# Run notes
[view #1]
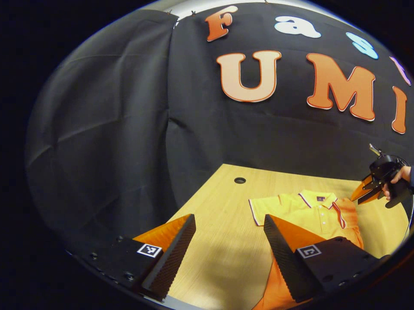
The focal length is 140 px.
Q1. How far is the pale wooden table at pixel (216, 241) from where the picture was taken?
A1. 11.6 in

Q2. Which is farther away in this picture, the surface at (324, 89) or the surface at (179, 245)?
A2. the surface at (324, 89)

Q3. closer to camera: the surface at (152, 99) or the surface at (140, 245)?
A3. the surface at (140, 245)

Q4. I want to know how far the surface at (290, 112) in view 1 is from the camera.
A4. 19.9 in

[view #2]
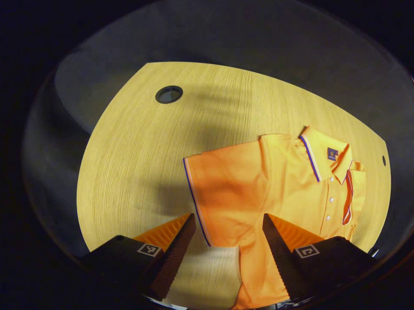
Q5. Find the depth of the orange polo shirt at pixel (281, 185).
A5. 7.4 in

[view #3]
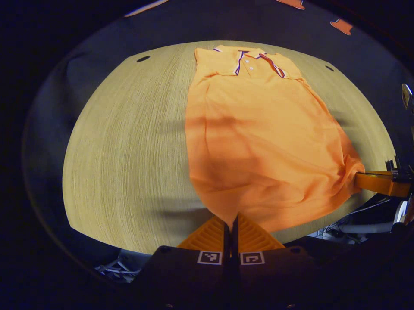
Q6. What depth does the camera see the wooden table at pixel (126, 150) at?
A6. 7.8 in

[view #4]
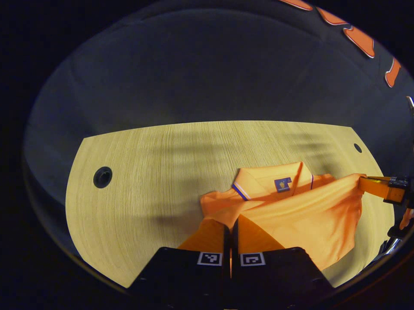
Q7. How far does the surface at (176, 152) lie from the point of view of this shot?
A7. 11.2 in

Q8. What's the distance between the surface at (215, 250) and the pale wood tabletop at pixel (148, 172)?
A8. 8.5 in

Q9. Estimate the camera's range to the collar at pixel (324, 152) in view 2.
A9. 8.1 in

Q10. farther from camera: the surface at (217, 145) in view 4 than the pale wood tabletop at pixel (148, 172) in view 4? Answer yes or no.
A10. yes

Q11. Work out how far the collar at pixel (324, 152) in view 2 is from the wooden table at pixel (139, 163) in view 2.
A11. 13.6 in

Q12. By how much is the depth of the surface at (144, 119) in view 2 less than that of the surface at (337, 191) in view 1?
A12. 6.5 in

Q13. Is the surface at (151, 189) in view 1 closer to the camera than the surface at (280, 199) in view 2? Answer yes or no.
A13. no

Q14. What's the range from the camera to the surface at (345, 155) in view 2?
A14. 7.7 in

